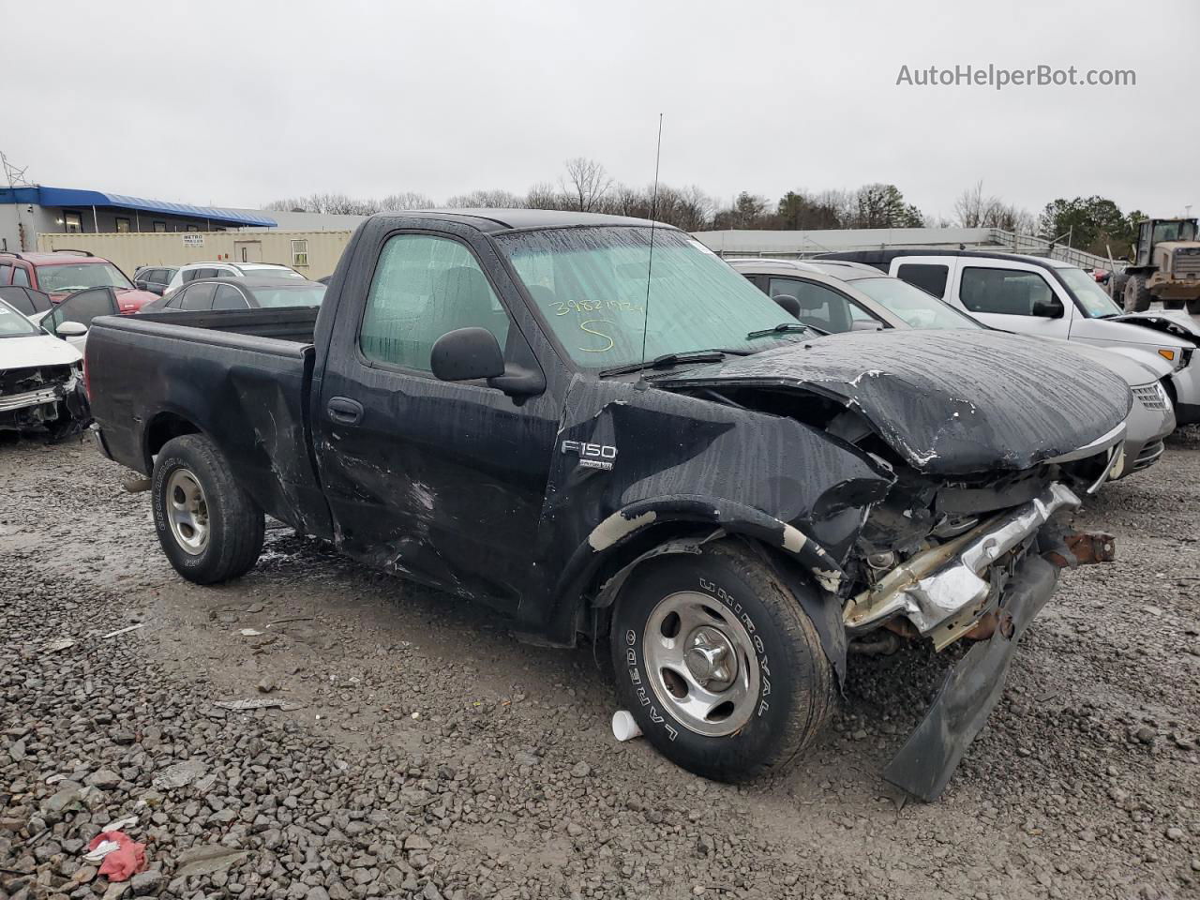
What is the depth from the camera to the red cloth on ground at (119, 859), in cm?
285.3
